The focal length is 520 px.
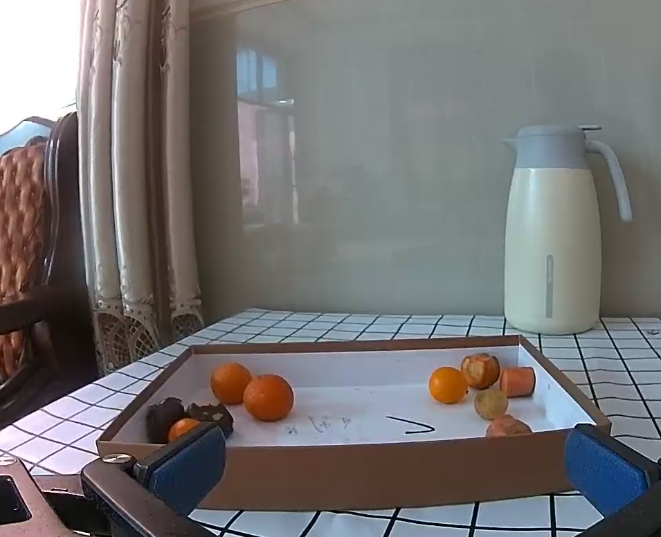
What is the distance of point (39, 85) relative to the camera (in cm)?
122.6

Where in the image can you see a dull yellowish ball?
[491,403]

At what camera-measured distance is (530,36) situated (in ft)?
2.295

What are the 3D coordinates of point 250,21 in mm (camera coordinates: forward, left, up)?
(860, 154, 448)

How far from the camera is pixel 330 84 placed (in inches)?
32.39

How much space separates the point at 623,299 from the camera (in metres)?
0.696

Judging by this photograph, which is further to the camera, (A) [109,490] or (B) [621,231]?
(B) [621,231]

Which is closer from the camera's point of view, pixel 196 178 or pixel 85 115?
pixel 85 115

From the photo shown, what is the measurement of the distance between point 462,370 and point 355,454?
0.221 m

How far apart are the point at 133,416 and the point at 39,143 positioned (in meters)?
0.801

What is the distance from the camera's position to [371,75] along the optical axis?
2.613 feet

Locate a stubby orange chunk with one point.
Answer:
(517,380)

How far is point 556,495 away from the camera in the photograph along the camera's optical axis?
28.6cm

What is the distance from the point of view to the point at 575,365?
515mm

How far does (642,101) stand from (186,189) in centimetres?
75.4

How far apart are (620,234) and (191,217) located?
0.704 meters

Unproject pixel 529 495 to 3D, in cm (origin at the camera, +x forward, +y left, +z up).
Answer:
(29.0, -12.5, -14.5)

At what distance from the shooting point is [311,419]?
433 mm

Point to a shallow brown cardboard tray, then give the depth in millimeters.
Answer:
[369,468], 292 millimeters

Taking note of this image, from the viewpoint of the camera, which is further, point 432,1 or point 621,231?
point 432,1
